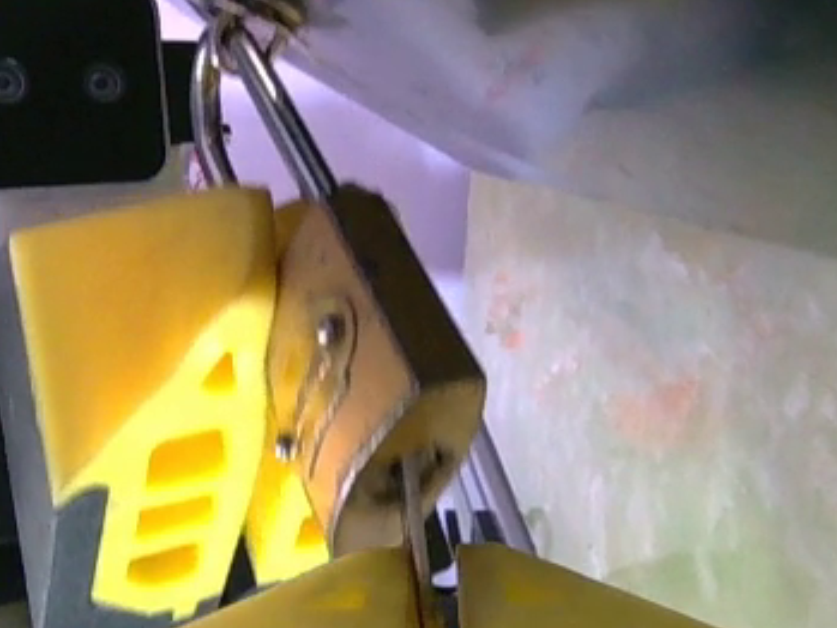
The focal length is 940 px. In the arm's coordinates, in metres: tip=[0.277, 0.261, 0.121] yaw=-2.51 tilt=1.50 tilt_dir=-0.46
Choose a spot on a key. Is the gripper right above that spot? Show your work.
Key: at (413, 542)
Where the gripper would land: right of the picture
Gap right in the picture ≈ 0.008 m (measured in the arm's xy plane; from this camera angle, the point appears left of the landing spot)
Gap up in the picture ≈ 0.002 m
Picture right, in the arm's axes = (cos(yaw), sin(yaw)) = (cos(-2.51), sin(-2.51)) = (-0.807, -0.590)
Picture up, in the arm's axes = (-sin(yaw), cos(yaw)) = (0.590, -0.807)
Move = gap right × picture right + gap up × picture up = 0.008 × (-0.807, -0.590) + 0.002 × (0.590, -0.807) = (-0.005, -0.006) m
Target = tip + move = (0.277, 0.261) + (-0.005, -0.006) = (0.272, 0.255) m
Length of the move = √((-0.005)² + (-0.006)²) = 0.008 m
Lined up (within 0.02 m)? 0.008 < 0.02, so yes
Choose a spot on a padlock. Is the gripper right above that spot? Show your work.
Padlock: at (375, 339)
Where the gripper would land: right of the picture
Gap right in the picture ≈ 0.019 m (measured in the arm's xy plane; from this camera angle, the point appears left of the landing spot)
Gap up in the picture ≈ 0.017 m
Picture right, in the arm's axes = (cos(yaw), sin(yaw)) = (cos(-2.51), sin(-2.51)) = (-0.807, -0.590)
Picture up, in the arm's axes = (-sin(yaw), cos(yaw)) = (0.590, -0.807)
Move = gap right × picture right + gap up × picture up = 0.019 × (-0.807, -0.590) + 0.017 × (0.590, -0.807) = (-0.005, -0.025) m
Target = tip + move = (0.277, 0.261) + (-0.005, -0.025) = (0.272, 0.236) m
Length of the move = √((-0.005)² + (-0.025)²) = 0.025 m
Lined up (within 0.02 m)? 0.025 ≥ 0.02, so no
